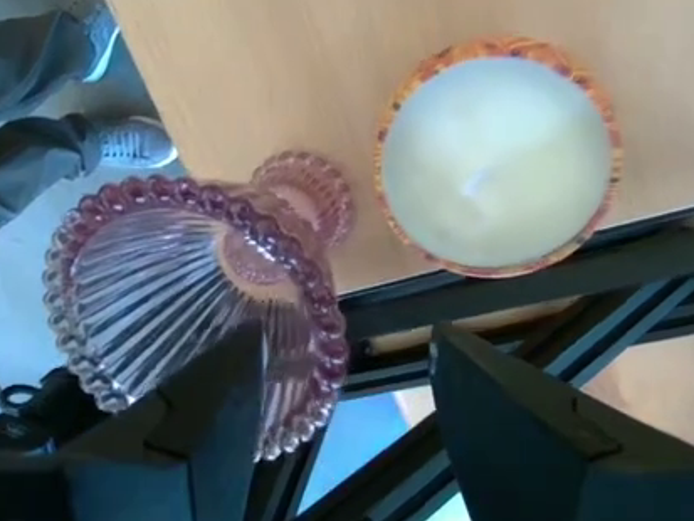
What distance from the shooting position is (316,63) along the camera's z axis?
0.170 m

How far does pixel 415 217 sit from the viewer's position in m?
0.148

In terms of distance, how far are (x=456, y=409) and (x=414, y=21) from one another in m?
0.115

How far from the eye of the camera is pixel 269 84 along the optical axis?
0.176 metres

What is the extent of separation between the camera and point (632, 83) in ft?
0.510

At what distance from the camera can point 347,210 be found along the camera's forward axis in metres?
0.184

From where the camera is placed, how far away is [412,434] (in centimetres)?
20.2

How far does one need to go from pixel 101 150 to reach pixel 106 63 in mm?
190

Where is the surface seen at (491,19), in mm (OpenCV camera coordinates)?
(40, -68, 156)

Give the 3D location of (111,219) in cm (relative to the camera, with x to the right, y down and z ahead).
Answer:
(-4.7, -0.8, 10.6)

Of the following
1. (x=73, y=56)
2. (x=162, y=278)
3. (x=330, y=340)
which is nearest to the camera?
(x=330, y=340)

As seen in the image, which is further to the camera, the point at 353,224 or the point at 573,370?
the point at 573,370

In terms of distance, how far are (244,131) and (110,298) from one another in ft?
0.278

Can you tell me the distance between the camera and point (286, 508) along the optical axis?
0.679ft

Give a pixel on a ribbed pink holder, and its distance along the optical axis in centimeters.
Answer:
[207, 305], 13.2 centimeters

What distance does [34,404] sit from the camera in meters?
0.405

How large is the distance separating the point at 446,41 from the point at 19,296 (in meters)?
1.611

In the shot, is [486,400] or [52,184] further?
[52,184]
